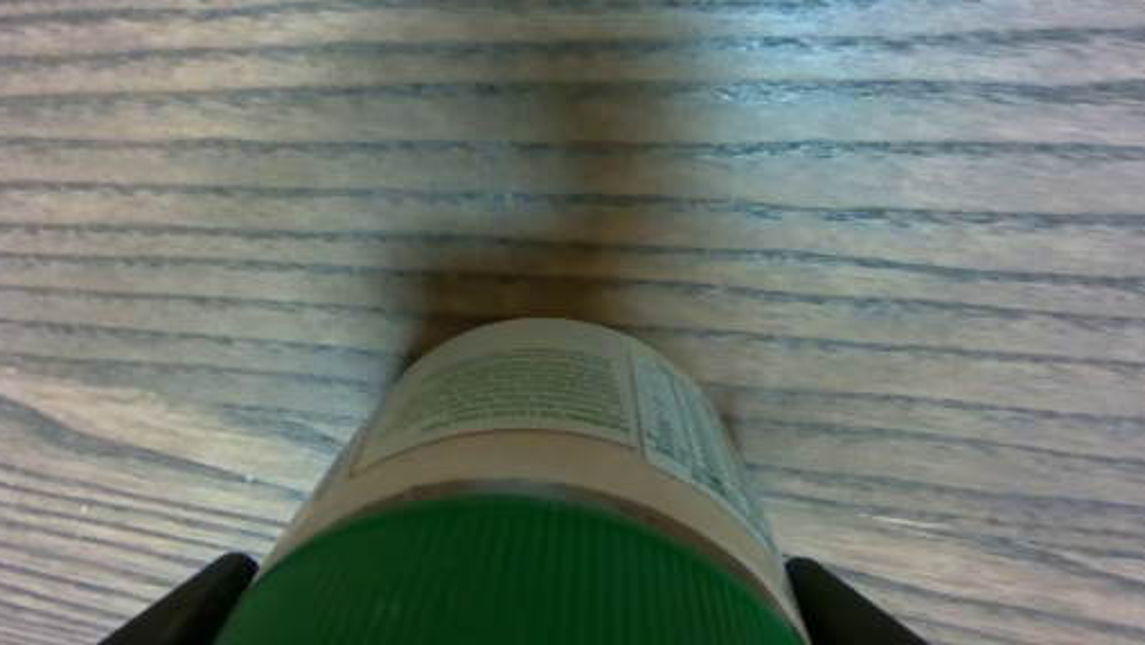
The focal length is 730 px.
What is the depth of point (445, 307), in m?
0.129
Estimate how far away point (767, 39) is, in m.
0.111
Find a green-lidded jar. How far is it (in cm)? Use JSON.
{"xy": [521, 580], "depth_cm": 6.1}
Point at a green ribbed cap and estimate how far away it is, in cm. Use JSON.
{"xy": [472, 603], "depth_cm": 5.8}
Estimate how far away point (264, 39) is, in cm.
12.0
